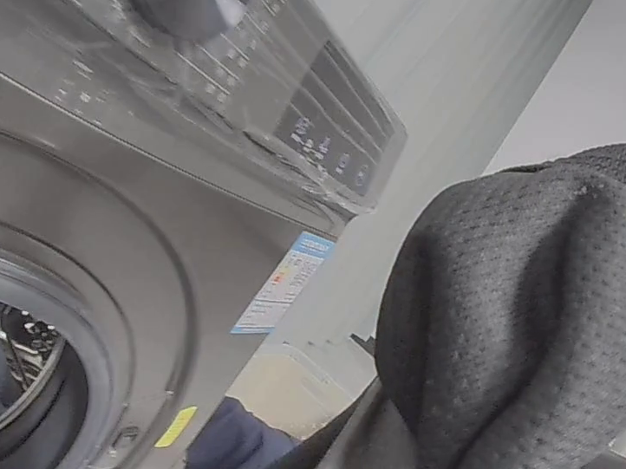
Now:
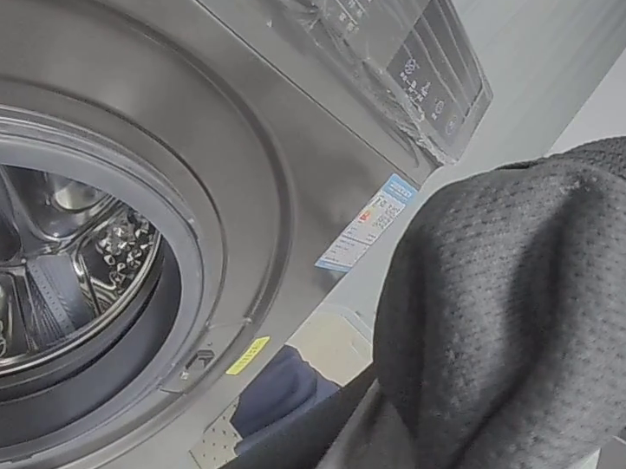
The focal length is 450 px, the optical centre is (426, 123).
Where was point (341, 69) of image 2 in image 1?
[220, 141]
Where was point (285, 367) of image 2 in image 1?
[228, 420]
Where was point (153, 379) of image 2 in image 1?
[81, 460]
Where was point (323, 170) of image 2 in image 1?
[220, 242]
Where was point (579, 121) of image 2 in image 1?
[518, 131]
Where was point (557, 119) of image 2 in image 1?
[489, 140]
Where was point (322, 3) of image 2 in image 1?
[182, 78]
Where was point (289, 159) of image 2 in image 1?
[178, 238]
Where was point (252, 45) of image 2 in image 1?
[112, 131]
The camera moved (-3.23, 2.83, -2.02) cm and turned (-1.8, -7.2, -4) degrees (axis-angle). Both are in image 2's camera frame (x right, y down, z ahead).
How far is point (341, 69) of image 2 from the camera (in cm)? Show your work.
In image 1: (220, 141)
Lens distortion: too large to triangulate
Estimated depth ≈ 27.2 cm
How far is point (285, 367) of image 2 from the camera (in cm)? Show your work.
In image 1: (228, 420)
Lens distortion: too large to triangulate
Estimated depth ≈ 63.1 cm
